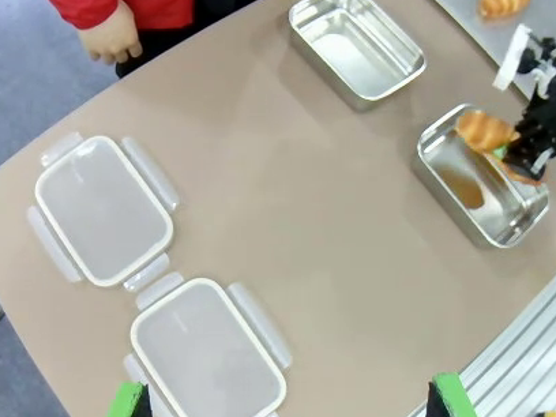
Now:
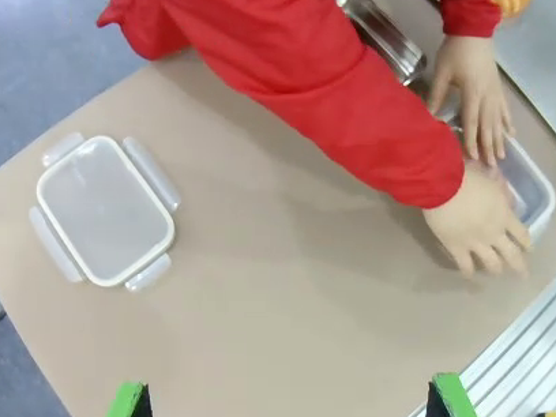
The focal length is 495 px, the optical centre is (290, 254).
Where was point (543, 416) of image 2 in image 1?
[542, 415]
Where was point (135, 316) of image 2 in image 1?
[134, 316]
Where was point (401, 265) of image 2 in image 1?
[400, 264]
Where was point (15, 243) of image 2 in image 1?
[14, 243]
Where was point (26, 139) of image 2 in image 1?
[25, 140]
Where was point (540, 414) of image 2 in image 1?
[539, 414]
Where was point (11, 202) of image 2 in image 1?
[10, 202]
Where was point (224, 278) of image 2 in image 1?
[223, 278]
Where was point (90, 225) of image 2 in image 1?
[89, 225]
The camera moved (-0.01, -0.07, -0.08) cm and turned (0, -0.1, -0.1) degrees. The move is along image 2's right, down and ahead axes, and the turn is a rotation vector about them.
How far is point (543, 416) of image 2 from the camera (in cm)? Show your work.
In image 1: (542, 415)
Lens distortion: too large to triangulate
Estimated depth ~ 74.5 cm
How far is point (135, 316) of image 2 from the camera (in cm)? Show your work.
In image 1: (134, 316)
Lens distortion: too large to triangulate
Estimated depth ~ 58.9 cm
